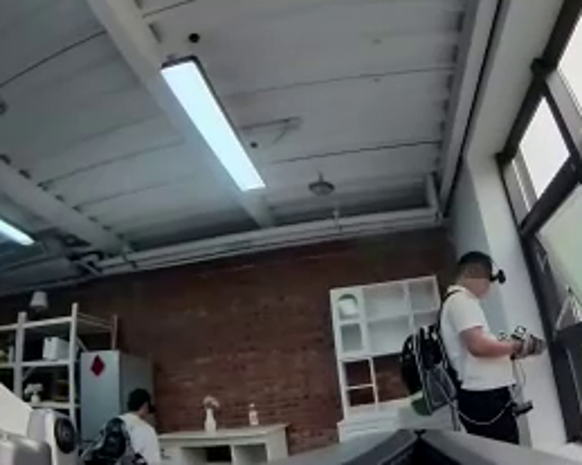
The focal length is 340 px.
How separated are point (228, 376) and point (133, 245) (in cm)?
194.2

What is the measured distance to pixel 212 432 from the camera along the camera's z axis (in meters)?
2.856

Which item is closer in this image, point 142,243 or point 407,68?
point 407,68

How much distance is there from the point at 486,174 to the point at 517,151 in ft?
0.962

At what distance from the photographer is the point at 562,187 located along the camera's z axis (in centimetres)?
139.5

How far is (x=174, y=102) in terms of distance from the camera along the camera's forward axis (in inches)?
81.75

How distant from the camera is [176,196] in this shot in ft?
11.036

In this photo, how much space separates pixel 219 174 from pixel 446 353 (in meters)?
2.036

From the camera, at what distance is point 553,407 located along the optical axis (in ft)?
4.769

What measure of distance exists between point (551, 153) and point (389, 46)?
118.1cm

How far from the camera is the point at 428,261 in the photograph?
10.266 ft

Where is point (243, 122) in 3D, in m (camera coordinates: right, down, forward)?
(-0.353, -0.772, 2.499)

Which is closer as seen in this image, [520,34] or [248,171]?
[520,34]

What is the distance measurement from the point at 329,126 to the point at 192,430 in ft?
10.108

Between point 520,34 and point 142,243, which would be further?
point 142,243

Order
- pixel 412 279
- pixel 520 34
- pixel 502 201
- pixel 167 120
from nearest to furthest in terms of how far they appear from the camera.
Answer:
pixel 520 34 < pixel 502 201 < pixel 167 120 < pixel 412 279

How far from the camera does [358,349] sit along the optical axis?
9.112 ft

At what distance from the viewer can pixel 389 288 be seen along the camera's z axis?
291.5 cm

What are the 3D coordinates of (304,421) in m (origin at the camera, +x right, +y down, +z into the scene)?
(0.033, 1.714, 2.920)

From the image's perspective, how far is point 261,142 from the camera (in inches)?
105.97

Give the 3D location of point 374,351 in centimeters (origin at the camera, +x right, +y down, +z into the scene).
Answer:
(66.1, 101.4, 272.7)

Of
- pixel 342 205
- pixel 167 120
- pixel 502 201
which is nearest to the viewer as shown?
pixel 502 201

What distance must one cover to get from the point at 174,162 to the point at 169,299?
64.40 inches
